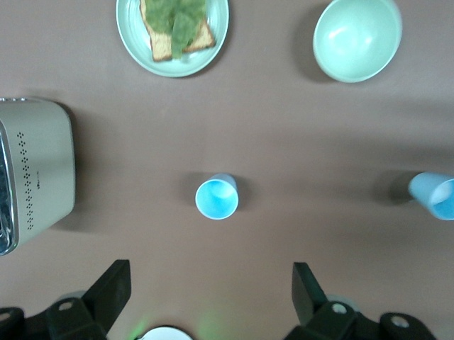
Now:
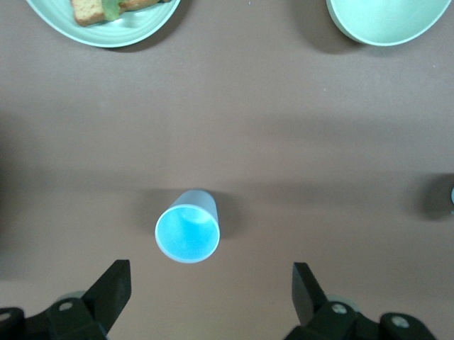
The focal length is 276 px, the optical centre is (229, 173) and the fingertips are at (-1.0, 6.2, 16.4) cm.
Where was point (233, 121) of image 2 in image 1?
[250, 127]
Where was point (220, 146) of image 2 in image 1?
[241, 144]
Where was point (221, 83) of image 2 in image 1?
[243, 101]
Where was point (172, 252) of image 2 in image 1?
[205, 211]
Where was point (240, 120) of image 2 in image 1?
[255, 126]
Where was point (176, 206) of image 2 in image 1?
[210, 180]
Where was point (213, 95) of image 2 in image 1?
[237, 109]
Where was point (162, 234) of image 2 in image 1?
[199, 199]
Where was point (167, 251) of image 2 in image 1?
[202, 210]
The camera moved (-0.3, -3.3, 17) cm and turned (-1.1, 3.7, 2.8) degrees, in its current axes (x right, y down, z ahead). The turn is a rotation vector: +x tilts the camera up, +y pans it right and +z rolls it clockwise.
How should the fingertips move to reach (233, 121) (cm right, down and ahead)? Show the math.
In image 1: (250, 127)
Lens distortion: small
With the camera's turn undone = (250, 127) rotated by (1.1, -3.7, -2.8) degrees = (230, 121)
Shift in x = 230 - 233 = -3 px, too small to triangulate
Estimated depth ≈ 37.3 cm
Right of the camera = (x - centre x) * depth / focal length = (233 - 229) * 37.3 / 276 = 0.5 cm
Down from the camera = (y - centre y) * depth / focal length = (121 - 173) * 37.3 / 276 = -7.0 cm
Offset = (right, down, depth) - fingertips = (0.5, -7.0, 37.3) - (-1.0, 6.2, 16.4) = (1.5, -13.2, 20.9) cm
Would the fingertips close on that exact spot? no
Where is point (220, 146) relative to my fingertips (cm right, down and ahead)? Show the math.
In image 1: (241, 144)
Lens distortion: small
With the camera's turn undone = (241, 144) rotated by (1.1, -3.7, -2.8) degrees = (222, 139)
Shift in y = 139 - 146 = -7 px, too small to triangulate
Estimated depth ≈ 38.3 cm
Right of the camera ≈ -1.1 cm
Down from the camera ≈ -3.6 cm
Offset = (right, down, depth) - fingertips = (-1.1, -3.6, 38.3) - (-1.0, 6.2, 16.4) = (-0.1, -9.8, 21.9) cm
Would the fingertips close on that exact spot? no
